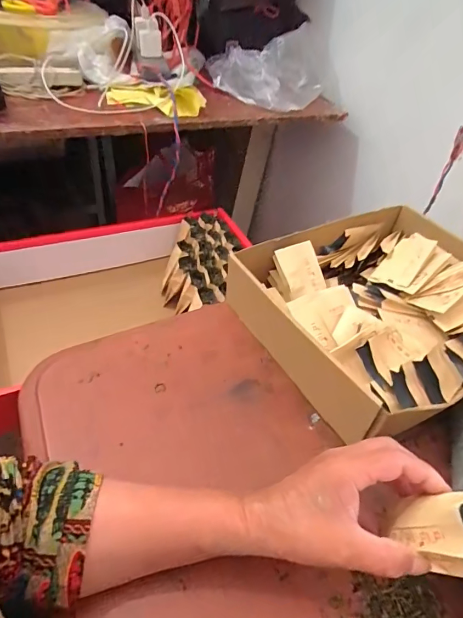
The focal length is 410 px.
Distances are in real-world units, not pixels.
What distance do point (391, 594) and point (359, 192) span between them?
947 mm

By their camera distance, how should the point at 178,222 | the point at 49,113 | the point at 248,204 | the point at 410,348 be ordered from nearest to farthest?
1. the point at 410,348
2. the point at 49,113
3. the point at 178,222
4. the point at 248,204

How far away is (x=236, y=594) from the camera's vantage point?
0.323 m

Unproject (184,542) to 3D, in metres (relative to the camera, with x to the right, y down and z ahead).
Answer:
(-0.035, 0.170, 0.298)

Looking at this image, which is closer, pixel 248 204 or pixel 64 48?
pixel 64 48

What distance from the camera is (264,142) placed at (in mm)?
1198

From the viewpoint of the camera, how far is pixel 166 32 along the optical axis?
81.0cm

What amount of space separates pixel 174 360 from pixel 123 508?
0.210 metres

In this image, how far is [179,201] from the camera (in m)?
1.096

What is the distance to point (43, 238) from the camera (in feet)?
2.404

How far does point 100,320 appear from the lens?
774mm

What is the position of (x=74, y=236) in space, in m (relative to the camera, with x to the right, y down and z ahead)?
(-0.292, -0.134, 0.760)

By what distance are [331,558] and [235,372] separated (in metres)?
0.241

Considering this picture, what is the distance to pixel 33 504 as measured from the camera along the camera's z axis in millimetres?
301

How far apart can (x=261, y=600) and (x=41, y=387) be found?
1.015ft

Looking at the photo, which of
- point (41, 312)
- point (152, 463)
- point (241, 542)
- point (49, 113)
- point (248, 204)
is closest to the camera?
point (241, 542)

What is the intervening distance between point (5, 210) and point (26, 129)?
335 millimetres

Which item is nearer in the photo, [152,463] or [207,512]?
[207,512]

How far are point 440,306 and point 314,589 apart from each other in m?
0.347

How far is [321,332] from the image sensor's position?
47.6cm

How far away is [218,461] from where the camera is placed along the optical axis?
0.428 metres

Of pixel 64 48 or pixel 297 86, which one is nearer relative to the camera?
pixel 64 48

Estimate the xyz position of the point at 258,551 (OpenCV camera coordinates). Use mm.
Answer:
(19, 172, 291)
